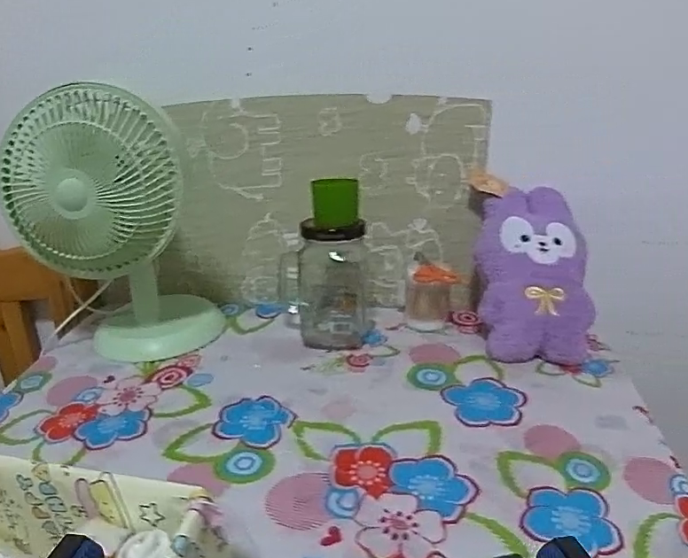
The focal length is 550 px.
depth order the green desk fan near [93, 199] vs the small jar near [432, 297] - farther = The small jar
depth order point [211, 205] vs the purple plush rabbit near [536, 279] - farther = Point [211, 205]
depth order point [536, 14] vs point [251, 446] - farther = Point [536, 14]
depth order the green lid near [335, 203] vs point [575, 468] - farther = The green lid near [335, 203]
